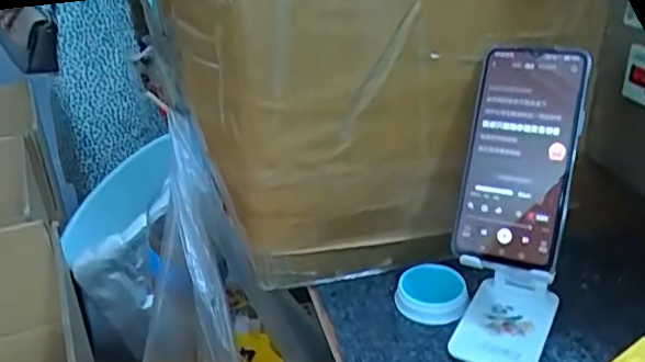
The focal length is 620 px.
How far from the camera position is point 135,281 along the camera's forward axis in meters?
1.105

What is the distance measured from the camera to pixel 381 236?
543 millimetres

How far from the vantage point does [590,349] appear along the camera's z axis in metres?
0.472

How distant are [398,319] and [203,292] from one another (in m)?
0.231

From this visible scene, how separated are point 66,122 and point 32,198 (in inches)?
12.77

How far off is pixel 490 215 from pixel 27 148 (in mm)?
1140

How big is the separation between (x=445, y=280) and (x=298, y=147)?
167 millimetres

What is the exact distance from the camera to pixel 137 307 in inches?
43.70

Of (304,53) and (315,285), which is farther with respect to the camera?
(315,285)

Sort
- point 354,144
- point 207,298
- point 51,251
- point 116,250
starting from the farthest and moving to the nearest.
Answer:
1. point 116,250
2. point 51,251
3. point 207,298
4. point 354,144

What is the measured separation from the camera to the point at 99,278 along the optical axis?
3.644 ft

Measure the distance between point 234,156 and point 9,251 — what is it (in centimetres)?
54.6

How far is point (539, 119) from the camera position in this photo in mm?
443

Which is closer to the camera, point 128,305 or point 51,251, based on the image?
point 51,251

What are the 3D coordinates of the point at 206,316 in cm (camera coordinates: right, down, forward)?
(-12.0, 14.1, 64.4)

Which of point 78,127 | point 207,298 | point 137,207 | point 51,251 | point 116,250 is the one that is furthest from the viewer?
point 78,127

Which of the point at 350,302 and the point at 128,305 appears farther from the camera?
the point at 128,305

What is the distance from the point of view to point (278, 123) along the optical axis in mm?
494

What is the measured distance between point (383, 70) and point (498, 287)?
20.9 cm

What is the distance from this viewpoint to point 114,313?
3.775 feet

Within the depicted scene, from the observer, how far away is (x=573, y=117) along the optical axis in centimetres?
43.2

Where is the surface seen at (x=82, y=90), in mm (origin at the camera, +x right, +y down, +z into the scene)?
(-558, -211, 1442)

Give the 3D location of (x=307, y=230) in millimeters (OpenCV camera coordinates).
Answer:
(-13, 43, 530)
